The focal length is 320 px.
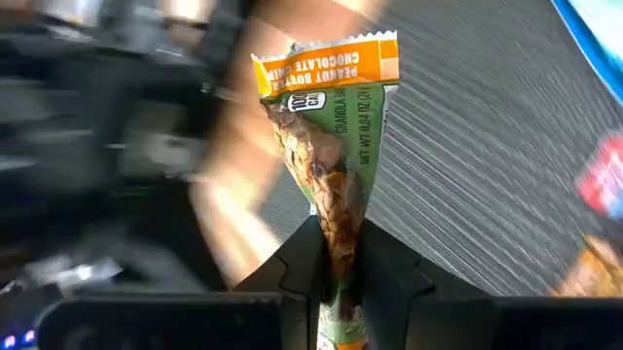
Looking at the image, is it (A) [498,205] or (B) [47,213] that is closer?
(B) [47,213]

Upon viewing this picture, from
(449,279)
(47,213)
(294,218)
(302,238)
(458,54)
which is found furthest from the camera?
(294,218)

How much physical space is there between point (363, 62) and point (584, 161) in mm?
172

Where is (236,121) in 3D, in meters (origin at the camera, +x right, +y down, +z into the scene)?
(-0.087, -0.063, 0.352)

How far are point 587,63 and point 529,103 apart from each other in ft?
0.110

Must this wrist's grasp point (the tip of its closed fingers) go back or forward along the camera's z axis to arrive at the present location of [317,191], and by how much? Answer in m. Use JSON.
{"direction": "back", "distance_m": 0.024}

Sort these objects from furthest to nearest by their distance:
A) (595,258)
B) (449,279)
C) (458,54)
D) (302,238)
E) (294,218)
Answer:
(294,218), (458,54), (595,258), (302,238), (449,279)

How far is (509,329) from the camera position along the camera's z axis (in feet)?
0.114

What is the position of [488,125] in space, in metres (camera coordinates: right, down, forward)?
(0.115, -0.034, 0.208)

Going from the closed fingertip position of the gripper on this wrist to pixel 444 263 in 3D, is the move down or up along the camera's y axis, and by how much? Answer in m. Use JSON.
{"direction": "down", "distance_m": 0.042}

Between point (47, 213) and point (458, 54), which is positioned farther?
point (458, 54)

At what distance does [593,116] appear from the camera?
0.177m

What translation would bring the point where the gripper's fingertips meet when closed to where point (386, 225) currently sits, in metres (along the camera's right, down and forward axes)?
(0.047, 0.018, 0.138)

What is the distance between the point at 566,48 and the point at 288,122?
0.194 metres

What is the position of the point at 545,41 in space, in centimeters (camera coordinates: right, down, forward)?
(14.2, -8.4, 19.1)

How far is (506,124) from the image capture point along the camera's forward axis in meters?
0.201

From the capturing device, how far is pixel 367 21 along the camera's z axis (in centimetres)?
26.4

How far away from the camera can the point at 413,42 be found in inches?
9.38

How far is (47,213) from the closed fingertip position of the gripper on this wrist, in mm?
141

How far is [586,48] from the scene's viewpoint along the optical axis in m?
0.175

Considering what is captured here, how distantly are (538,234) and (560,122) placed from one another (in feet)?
0.223

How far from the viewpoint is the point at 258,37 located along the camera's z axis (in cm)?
33.5

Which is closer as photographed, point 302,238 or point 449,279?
point 449,279

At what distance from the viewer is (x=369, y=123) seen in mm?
84

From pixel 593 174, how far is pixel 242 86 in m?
0.308

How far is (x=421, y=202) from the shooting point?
0.232 m
